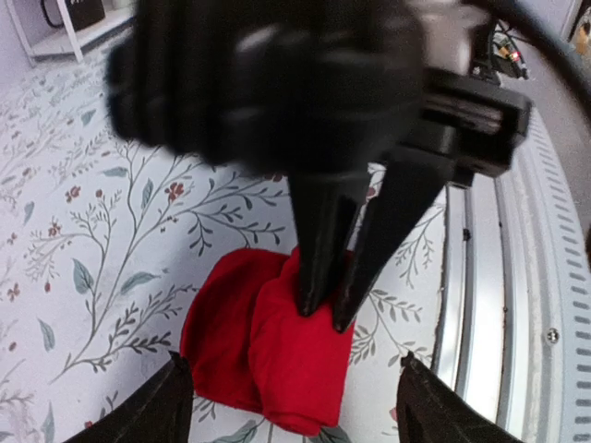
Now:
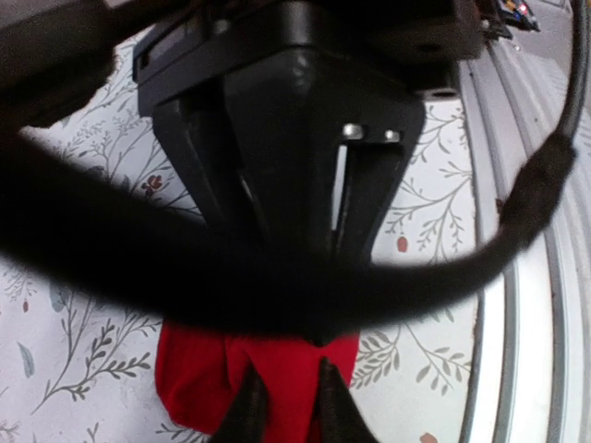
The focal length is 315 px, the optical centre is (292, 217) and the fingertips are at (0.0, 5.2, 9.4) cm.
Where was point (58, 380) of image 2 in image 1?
[80, 354]
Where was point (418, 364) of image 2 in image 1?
[390, 352]
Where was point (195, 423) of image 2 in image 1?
[212, 393]
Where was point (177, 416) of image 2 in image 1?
[199, 387]
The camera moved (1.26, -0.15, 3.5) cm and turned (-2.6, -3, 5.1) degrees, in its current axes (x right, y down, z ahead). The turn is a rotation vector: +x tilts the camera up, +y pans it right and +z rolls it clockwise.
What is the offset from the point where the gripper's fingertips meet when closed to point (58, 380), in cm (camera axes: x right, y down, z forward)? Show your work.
In image 1: (80, 354)
Lens distortion: too large to triangulate
Depth by eye ≈ 11.5 cm
Right of the camera ≈ -12.0 cm
Down from the camera ≈ 8.3 cm
From the fingertips = (right, down, depth) − fingertips = (-12.0, 8.3, 11.5) − (0.0, 5.2, 9.4) = (-12.0, 3.1, 2.1) cm
Is that point where the fingertips would close? no
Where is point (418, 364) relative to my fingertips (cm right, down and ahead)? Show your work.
In image 1: (390, 352)
Lens distortion: too large to triangulate
Depth by eye ≈ 10.9 cm
Right of the camera ≈ 5.0 cm
Down from the camera ≈ 5.8 cm
From the fingertips = (right, down, depth) − fingertips = (5.0, 5.8, 10.9) − (0.0, 5.2, 9.4) = (5.0, 0.6, 1.5) cm
Is that point where the fingertips would close? maybe
